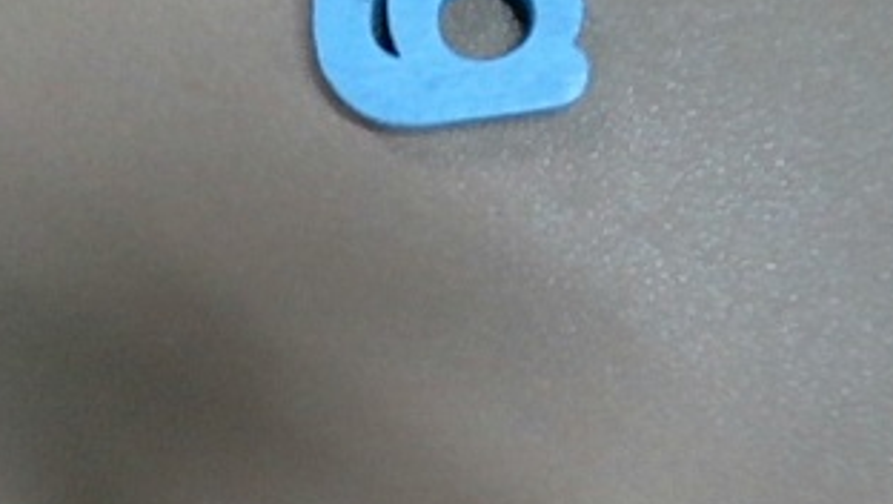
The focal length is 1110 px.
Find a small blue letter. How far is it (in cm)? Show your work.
Location: (413, 84)
Opposite edges: (317, 44), (583, 4)
Apparent span = sqrt((583 - 317)^2 + (44 - 4)^2) = 269 px
True span: about 3.2 cm
Depth = focal length * true span / apparent span = 1110 * 3.2 / 269 = 13.2 cm
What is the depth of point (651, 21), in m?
0.140
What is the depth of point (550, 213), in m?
0.143
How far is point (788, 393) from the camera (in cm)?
14.5
